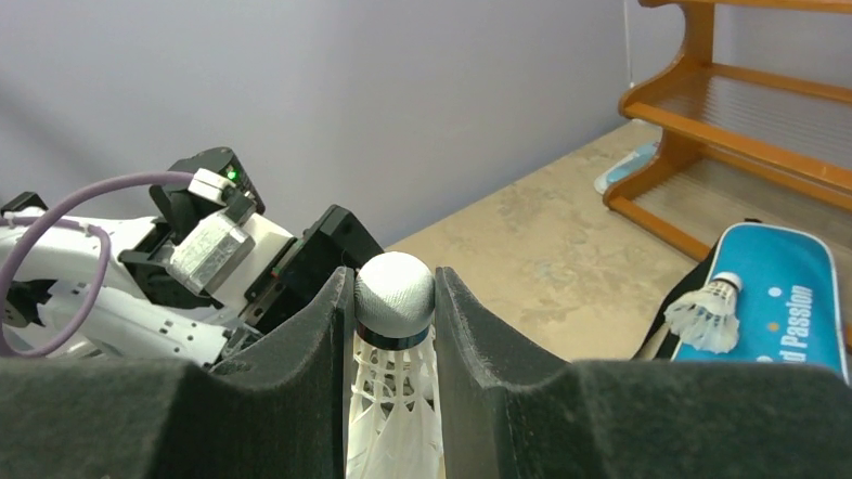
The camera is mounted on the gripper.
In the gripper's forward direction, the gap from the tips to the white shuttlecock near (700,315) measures 138 millimetres.
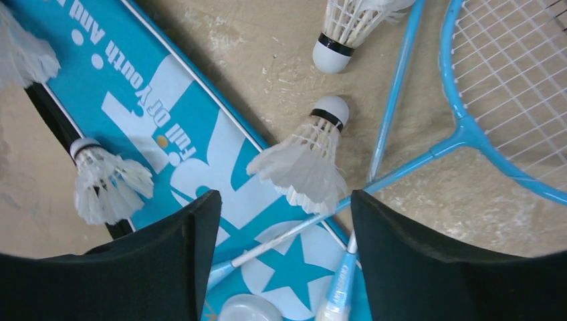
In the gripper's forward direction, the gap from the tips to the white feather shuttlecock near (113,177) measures 74 millimetres.
